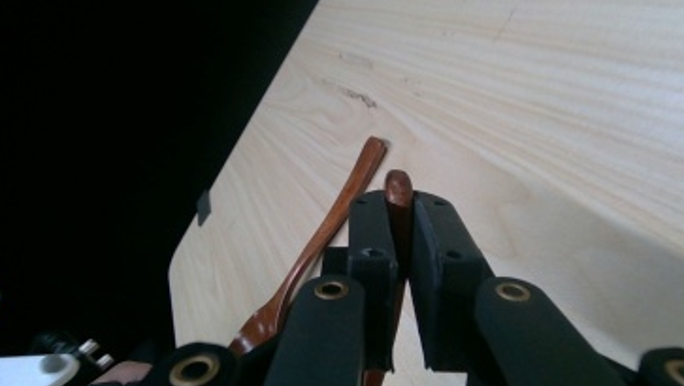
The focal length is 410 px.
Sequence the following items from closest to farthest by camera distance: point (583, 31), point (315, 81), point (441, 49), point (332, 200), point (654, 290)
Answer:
1. point (654, 290)
2. point (583, 31)
3. point (441, 49)
4. point (332, 200)
5. point (315, 81)

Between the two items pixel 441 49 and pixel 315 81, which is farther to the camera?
pixel 315 81

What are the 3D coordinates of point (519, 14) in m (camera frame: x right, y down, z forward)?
(0.086, -0.087, 0.196)

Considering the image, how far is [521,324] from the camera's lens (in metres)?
0.059

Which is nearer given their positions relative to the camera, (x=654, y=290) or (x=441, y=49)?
(x=654, y=290)

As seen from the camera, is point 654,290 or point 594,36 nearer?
point 654,290

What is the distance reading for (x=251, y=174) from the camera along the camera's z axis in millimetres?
381

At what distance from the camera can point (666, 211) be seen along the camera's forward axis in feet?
0.387

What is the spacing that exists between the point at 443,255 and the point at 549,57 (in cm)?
13.9

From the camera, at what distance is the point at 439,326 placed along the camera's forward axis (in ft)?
0.245

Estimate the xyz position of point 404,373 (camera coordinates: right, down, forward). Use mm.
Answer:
(26, 74, 167)

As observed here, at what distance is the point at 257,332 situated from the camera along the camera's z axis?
24.6 centimetres

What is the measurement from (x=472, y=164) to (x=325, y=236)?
9.7cm

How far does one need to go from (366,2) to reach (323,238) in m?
0.206

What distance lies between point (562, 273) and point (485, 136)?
72 mm

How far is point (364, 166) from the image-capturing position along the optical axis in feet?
0.783

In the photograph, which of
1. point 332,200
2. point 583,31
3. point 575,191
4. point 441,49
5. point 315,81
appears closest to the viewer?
point 575,191

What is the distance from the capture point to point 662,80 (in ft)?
0.436

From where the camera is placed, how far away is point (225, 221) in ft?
1.263

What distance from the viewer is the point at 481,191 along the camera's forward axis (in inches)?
6.83

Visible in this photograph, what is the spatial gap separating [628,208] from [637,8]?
3.17 inches

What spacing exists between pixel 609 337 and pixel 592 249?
28 millimetres

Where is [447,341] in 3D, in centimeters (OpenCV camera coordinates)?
(2.0, 2.8, 7.5)
